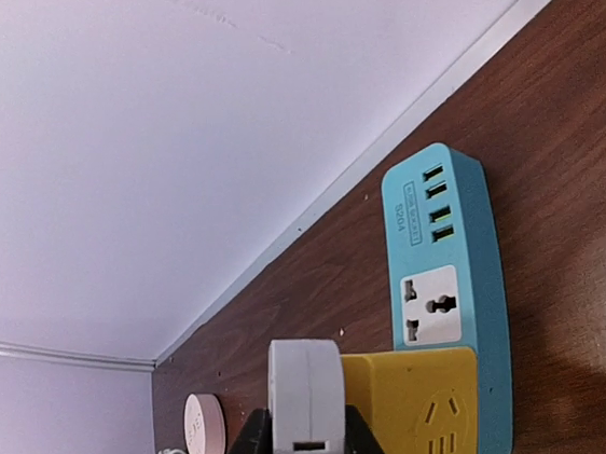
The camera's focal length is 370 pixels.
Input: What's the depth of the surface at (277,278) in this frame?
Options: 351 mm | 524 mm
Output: 351 mm
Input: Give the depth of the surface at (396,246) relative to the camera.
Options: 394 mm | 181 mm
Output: 181 mm
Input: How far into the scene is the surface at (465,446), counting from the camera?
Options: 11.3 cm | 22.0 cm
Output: 11.3 cm
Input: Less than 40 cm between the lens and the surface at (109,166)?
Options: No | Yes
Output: Yes
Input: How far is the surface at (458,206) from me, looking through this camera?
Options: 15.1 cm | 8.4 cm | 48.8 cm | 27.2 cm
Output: 15.1 cm
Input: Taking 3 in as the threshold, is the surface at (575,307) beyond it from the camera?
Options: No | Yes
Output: Yes
